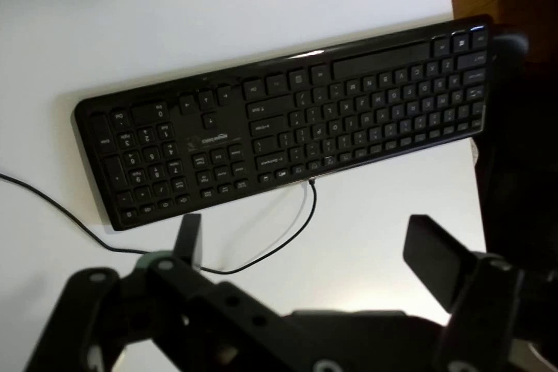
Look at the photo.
[INFO] the keyboard near (200,140) depth: 37.9 centimeters
[INFO] the keyboard near (200,140) longest dimension: 44.0 centimeters
[INFO] the keyboard near (200,140) width: 13.4 centimeters
